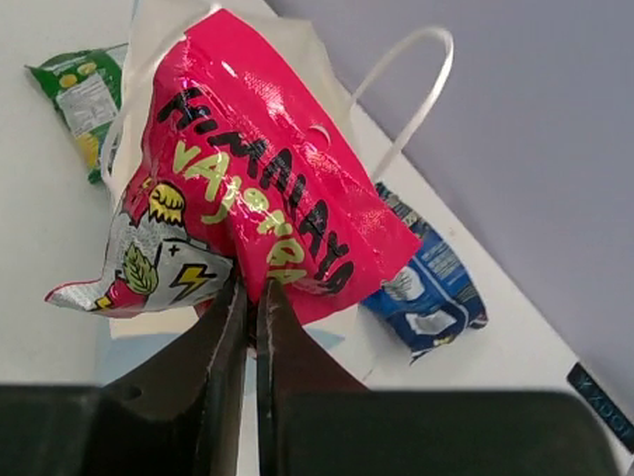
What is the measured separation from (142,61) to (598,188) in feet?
1.497

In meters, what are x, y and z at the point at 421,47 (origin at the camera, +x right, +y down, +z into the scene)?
(0.113, -0.207, 0.600)

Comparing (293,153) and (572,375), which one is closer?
(293,153)

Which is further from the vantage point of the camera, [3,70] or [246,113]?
[3,70]

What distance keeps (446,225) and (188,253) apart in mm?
571

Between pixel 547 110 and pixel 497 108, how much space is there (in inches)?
2.07

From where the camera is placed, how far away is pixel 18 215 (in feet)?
1.604

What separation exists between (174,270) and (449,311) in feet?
1.527

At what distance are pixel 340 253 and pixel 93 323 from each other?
1.309 ft

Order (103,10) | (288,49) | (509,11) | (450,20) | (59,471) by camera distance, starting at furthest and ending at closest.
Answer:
(103,10)
(450,20)
(509,11)
(288,49)
(59,471)

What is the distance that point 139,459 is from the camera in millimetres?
42

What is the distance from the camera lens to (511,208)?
63.4cm

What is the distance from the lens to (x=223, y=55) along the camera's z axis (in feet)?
0.445

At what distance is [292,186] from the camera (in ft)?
0.447

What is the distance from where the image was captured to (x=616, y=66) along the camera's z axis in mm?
480

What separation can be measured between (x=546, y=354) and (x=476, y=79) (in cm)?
32.5

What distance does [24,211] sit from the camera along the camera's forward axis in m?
0.492

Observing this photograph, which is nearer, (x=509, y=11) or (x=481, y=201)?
(x=509, y=11)

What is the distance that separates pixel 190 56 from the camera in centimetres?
13.1

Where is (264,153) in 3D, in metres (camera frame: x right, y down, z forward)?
(-0.013, -0.021, 0.134)

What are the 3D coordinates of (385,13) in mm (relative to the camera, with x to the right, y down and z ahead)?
(74, -248, 607)

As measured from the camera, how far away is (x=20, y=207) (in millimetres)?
492

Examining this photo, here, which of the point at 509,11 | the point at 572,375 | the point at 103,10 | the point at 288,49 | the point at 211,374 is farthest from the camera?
the point at 572,375
